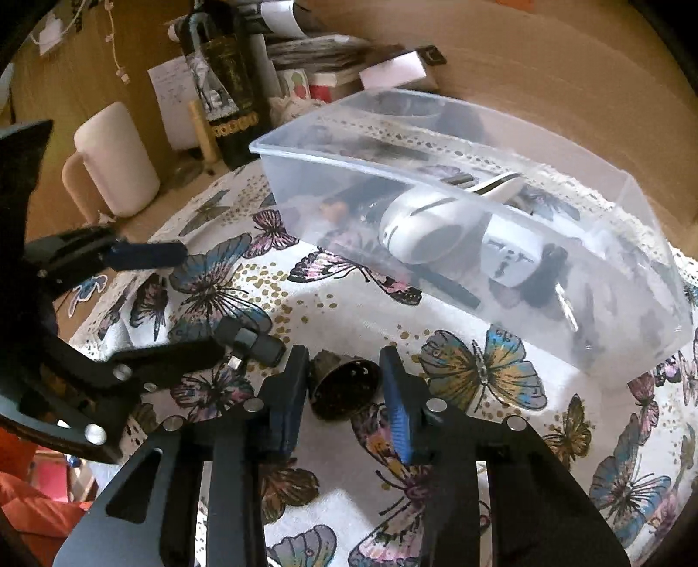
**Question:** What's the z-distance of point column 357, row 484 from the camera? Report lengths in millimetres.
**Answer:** 95 mm

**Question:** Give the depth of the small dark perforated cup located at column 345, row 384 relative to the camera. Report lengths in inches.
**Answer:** 5 in

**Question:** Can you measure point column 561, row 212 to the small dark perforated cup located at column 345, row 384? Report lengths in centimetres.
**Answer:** 25 cm

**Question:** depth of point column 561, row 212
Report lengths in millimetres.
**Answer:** 185 mm

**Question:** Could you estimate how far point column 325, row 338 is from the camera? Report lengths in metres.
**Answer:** 0.14 m

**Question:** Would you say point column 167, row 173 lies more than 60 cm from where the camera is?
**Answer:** No

